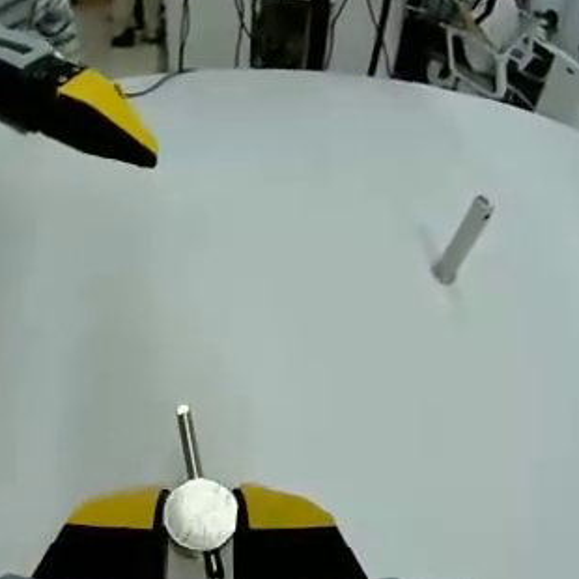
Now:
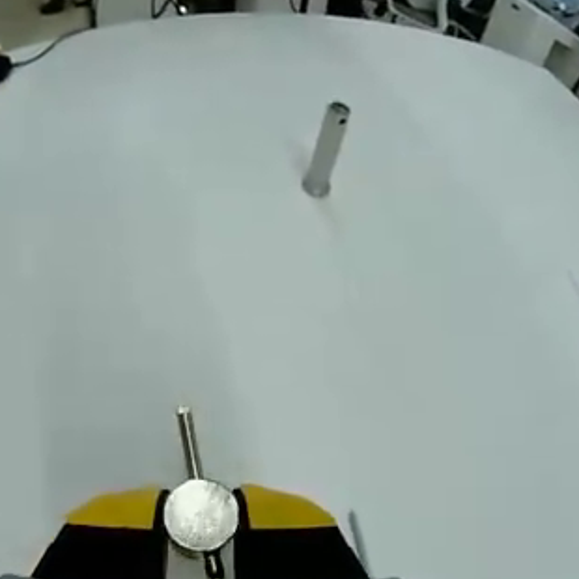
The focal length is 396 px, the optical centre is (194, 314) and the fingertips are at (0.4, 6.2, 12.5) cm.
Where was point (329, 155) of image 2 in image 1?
[465, 247]
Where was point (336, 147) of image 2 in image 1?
[473, 240]
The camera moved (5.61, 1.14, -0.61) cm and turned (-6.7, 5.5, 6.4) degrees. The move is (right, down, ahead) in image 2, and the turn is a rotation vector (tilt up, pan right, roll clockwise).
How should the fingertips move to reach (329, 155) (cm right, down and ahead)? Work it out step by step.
In image 1: (465, 247)
Lens distortion: too large to triangulate
Estimated depth ≈ 20.5 cm
Right of the camera ≈ 7.8 cm
Down from the camera ≈ -9.1 cm
From the fingertips = (right, down, depth) − fingertips = (7.8, -9.1, 20.5) − (0.4, 6.2, 12.5) = (7.4, -15.3, 8.0) cm
Is that point where the fingertips would close? no
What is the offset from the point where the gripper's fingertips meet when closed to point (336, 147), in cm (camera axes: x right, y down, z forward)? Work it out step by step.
In image 1: (473, 240)
Lens distortion: too large to triangulate
Estimated depth ≈ 19.9 cm
Right of the camera ≈ 8.0 cm
Down from the camera ≈ -9.4 cm
From the fingertips = (right, down, depth) − fingertips = (8.0, -9.4, 19.9) − (0.4, 6.2, 12.5) = (7.6, -15.6, 7.4) cm
Is that point where the fingertips would close? no
